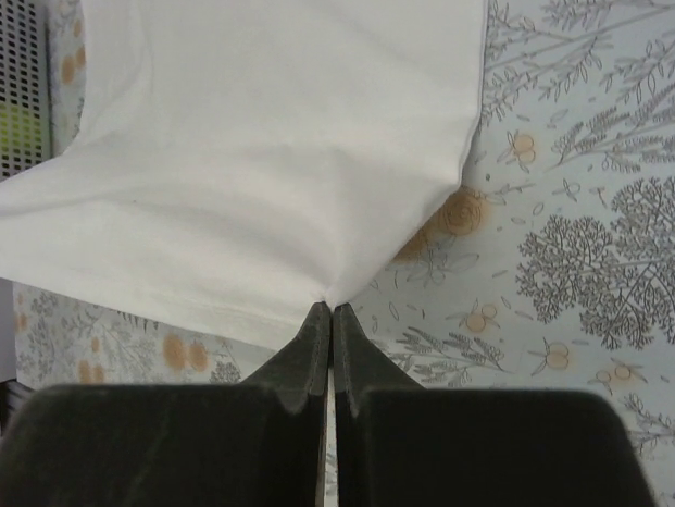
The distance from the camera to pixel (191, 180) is 0.371 metres.
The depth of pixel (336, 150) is 0.304 metres.
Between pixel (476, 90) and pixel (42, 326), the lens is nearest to pixel (476, 90).
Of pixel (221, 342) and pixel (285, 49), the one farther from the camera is pixel (221, 342).
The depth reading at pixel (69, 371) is 0.593 metres.
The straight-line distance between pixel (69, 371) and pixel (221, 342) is 0.345 metres.
